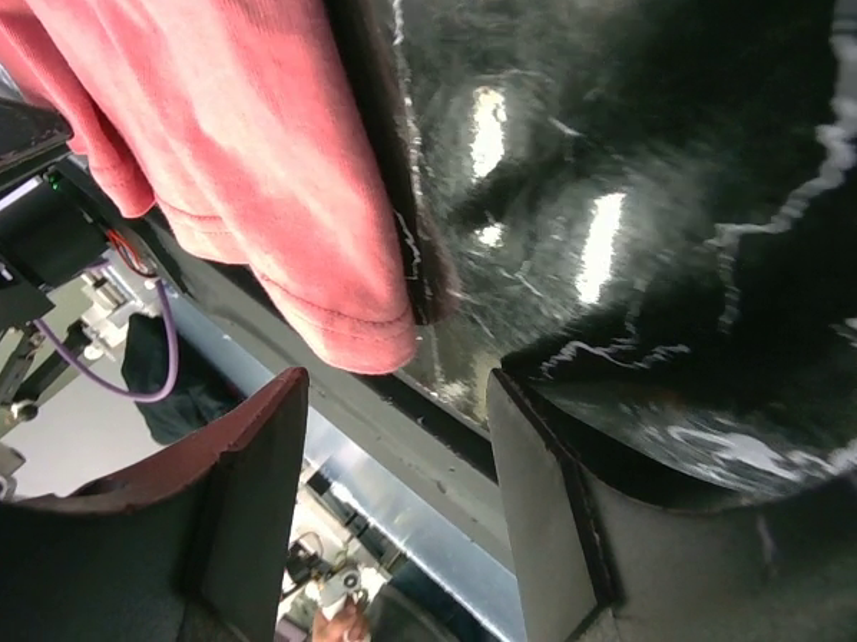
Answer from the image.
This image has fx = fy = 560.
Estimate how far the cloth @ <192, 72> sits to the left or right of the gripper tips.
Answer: 4.6 cm left
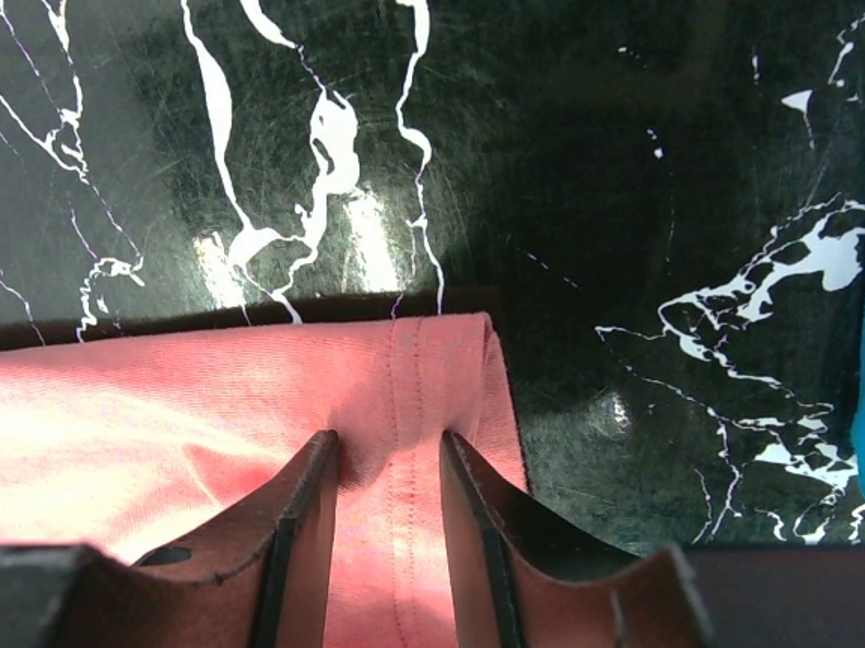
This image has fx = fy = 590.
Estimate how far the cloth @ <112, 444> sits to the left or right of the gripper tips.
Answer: 8.7 cm left
